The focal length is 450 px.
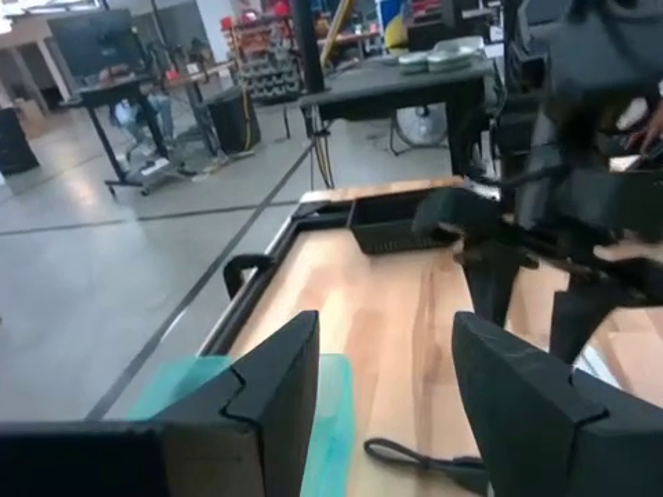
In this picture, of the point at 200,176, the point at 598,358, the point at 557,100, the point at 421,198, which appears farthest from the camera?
the point at 200,176

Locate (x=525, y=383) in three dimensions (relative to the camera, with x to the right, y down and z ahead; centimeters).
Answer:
(3.1, 2.1, 6.9)

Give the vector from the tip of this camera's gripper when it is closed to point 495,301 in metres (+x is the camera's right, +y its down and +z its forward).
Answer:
(0.092, 0.014, 0.176)

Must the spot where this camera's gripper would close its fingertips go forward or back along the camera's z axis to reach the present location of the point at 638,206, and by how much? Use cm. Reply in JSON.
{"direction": "forward", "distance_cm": 13.0}

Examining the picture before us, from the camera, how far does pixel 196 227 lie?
3115mm

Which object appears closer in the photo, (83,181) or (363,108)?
(363,108)

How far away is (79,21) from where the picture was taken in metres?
3.159

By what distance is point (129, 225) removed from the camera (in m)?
3.387

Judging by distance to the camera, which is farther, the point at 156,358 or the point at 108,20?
the point at 108,20

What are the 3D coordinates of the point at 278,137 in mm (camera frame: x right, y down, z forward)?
(-551, -1161, 4708)

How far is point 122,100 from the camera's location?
3.484m

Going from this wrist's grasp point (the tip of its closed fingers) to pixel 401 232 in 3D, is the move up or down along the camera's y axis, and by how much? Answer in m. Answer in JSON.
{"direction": "up", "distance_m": 0.042}

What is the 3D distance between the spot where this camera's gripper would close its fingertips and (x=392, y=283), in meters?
0.467

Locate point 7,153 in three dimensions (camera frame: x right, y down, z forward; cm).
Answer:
(-340.6, -99.5, 478.9)

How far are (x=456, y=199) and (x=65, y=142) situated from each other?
19.552 feet

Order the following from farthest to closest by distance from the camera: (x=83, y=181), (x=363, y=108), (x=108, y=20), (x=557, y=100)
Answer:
(x=83, y=181) > (x=108, y=20) > (x=363, y=108) > (x=557, y=100)

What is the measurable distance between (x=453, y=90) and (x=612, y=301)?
2.576 feet

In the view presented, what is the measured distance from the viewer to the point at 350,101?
3.404 ft

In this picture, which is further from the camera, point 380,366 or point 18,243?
point 18,243

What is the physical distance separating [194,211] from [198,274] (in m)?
0.982

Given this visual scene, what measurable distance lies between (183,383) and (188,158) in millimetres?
4338

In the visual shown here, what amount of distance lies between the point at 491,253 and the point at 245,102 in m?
4.300

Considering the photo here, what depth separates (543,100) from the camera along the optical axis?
286 mm

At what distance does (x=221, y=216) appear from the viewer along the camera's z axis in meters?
3.200

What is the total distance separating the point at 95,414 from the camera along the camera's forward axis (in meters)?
1.741

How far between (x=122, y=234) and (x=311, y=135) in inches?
101.48

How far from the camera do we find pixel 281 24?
472.3 centimetres
